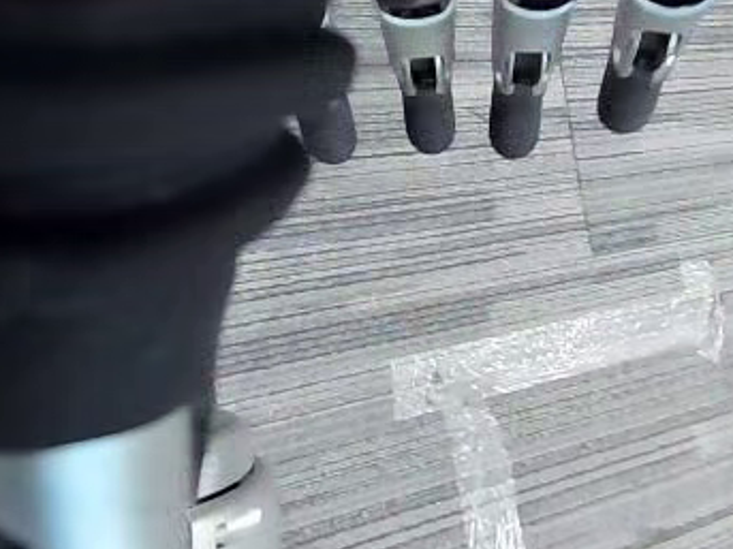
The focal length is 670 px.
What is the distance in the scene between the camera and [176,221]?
0.073 meters

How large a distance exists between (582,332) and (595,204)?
134 mm

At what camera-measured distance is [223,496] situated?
272 millimetres

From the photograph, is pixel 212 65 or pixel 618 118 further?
pixel 618 118

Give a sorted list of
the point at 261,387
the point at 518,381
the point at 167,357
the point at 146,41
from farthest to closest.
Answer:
1. the point at 518,381
2. the point at 261,387
3. the point at 167,357
4. the point at 146,41

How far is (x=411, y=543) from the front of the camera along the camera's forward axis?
0.625 meters

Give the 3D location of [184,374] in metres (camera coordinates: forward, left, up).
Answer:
(0.117, 0.030, -0.017)

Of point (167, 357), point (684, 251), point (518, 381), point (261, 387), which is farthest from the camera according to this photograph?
point (684, 251)

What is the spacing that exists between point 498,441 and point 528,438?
3.3 cm

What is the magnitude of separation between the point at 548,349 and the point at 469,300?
0.331 ft

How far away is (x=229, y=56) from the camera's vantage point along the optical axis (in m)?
0.065

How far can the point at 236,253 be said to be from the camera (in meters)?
0.093

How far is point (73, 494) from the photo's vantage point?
12.7 cm

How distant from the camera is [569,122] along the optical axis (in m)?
0.678

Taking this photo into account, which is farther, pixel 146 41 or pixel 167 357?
pixel 167 357

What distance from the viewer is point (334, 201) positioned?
1.975ft

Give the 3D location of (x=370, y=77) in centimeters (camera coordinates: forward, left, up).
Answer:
(61.3, -0.4, 18.2)

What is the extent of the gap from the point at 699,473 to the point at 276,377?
476mm

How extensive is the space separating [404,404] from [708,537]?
387 millimetres

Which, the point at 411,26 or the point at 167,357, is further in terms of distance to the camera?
the point at 411,26

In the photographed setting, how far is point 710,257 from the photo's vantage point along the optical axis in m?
0.732

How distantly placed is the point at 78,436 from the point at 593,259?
0.640 m

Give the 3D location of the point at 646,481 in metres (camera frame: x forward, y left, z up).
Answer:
(0.705, -0.293, -0.216)
